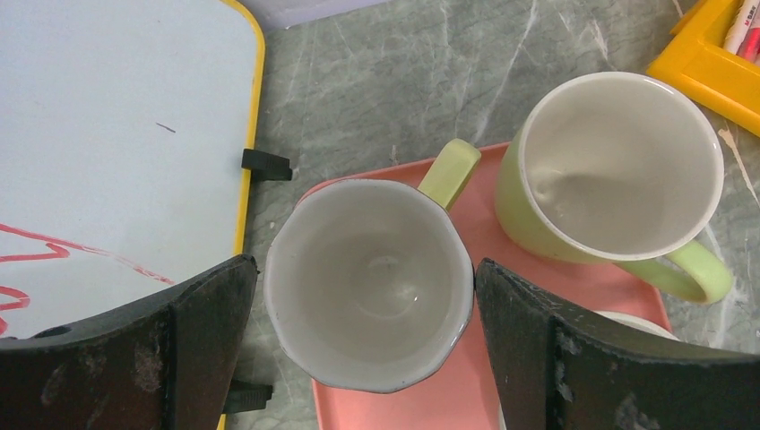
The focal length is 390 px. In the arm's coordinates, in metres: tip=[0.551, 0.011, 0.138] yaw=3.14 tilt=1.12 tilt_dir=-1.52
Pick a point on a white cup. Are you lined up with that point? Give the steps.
White cup: at (367, 270)
Going straight down, the gripper lands at: (372, 270)
Gap right in the picture ≈ -0.002 m
Gap up in the picture ≈ 0.000 m
Picture right, in the arm's axes = (cos(yaw), sin(yaw)) = (cos(3.14), sin(3.14)) = (-1.000, 0.002)
Picture up, in the arm's axes = (-sin(yaw), cos(yaw)) = (-0.002, -1.000)
Move = gap right · picture right + gap up · picture up = -0.002 · (-1.000, 0.002) + 0.000 · (-0.002, -1.000) = (0.002, 0.000) m
Goal = tip + move = (0.551, 0.011) + (0.002, 0.000) = (0.553, 0.011) m
Distance to move = √(0.002² + 0.000²) = 0.002 m
Lined up (within 0.02 m)? 0.002 < 0.02, so yes
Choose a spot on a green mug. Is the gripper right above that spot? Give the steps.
Green mug: at (610, 179)
Going straight down, the gripper lands at: (372, 270)
Gap right in the picture ≈ 0.129 m
Gap up in the picture ≈ 0.054 m
Picture right, in the arm's axes = (cos(yaw), sin(yaw)) = (cos(3.14), sin(3.14)) = (-1.000, 0.002)
Picture up, in the arm's axes = (-sin(yaw), cos(yaw)) = (-0.002, -1.000)
Move = gap right · picture right + gap up · picture up = 0.129 · (-1.000, 0.002) + 0.054 · (-0.002, -1.000) = (-0.129, -0.054) m
Goal = tip + move = (0.551, 0.011) + (-0.129, -0.054) = (0.422, -0.043) m
Distance to move = √((-0.129)² + (-0.054)²) = 0.140 m
Lined up (within 0.02 m)? 0.140 ≥ 0.02, so no
